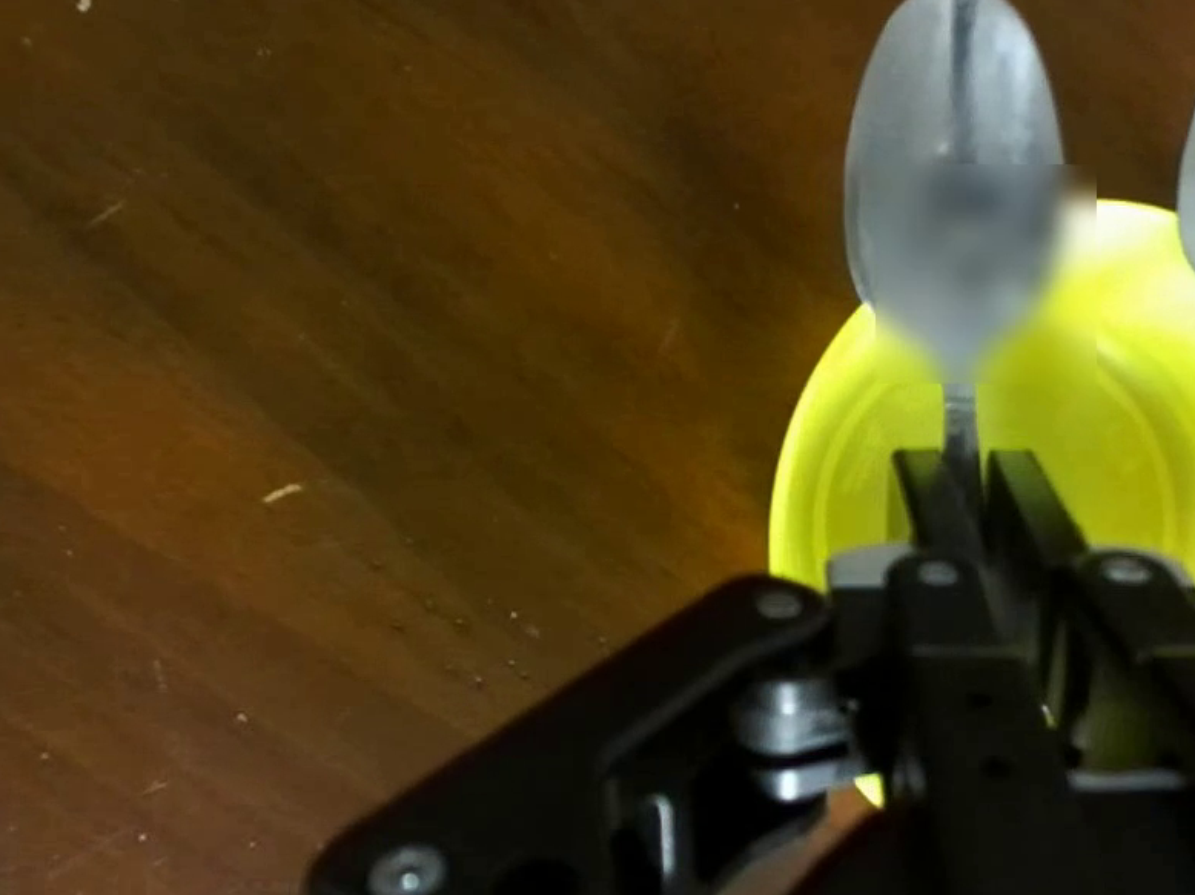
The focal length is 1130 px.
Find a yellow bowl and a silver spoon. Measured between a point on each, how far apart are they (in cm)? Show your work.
Yellow bowl: pixel (1108, 389), depth ≈ 24.9 cm
Silver spoon: pixel (951, 140), depth ≈ 16.5 cm
Offset across the image ≈ 6.0 cm
Depth offset = 24.9 - 16.5 = 8.4 cm
Total distance = sqrt(offset across the image^2 + depth offset^2) = sqrt(6.0^2 + 8.4^2) = 10.3 cm
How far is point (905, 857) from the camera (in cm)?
8.7
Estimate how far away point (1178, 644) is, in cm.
11.0
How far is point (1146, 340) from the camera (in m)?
0.238
